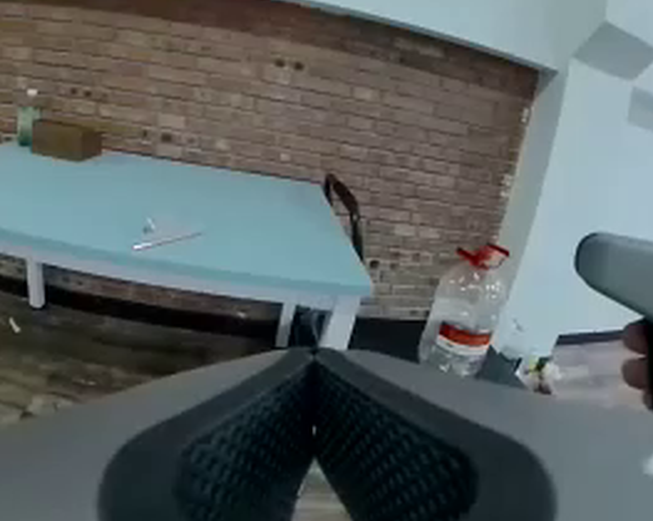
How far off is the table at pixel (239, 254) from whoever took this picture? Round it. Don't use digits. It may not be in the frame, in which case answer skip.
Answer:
Seventy-four centimetres
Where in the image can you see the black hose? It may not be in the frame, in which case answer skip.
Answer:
skip
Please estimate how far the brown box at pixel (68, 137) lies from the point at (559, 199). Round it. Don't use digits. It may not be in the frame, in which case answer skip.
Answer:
One hundred eighty-five centimetres
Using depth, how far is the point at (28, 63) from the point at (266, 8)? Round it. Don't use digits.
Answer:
Ninety-six centimetres
